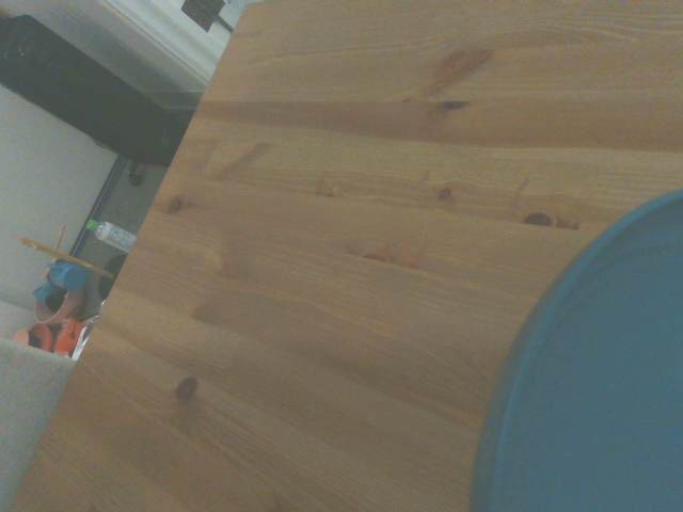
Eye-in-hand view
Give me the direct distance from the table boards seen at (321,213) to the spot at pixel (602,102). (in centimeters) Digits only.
23.6
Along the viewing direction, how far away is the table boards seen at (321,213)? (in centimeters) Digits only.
55.8
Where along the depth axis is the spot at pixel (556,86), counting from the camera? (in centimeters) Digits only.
46.1
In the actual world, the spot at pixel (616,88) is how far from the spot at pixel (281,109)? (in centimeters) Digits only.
33.6
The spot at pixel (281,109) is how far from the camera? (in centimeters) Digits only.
66.0
